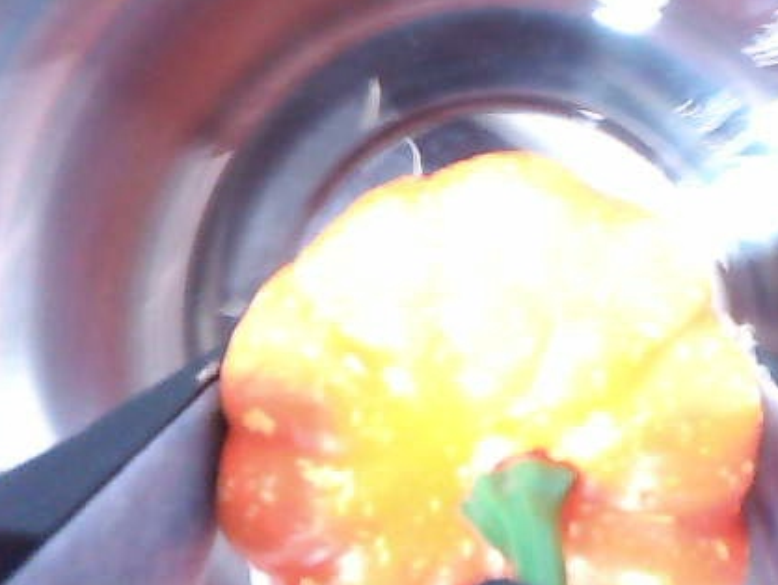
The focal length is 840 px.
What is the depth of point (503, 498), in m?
0.092
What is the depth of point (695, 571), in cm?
10.3
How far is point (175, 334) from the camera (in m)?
0.212
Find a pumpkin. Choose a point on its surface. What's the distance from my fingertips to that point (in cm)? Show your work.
Where the fingertips would meet: at (486, 362), depth ≈ 13.4 cm
Pumpkin: at (490, 392), depth ≈ 9.8 cm
Forward = object depth - fingertip depth = 9.8 - 13.4 = -3.6 cm
Right of the fingertips ≈ 0.0 cm
Down from the fingertips ≈ -0.4 cm
Distance = sqrt(forward^2 + right^2 + down^2) = sqrt((-3.6)^2 + 0.0^2 + (-0.4)^2) = 3.6 cm
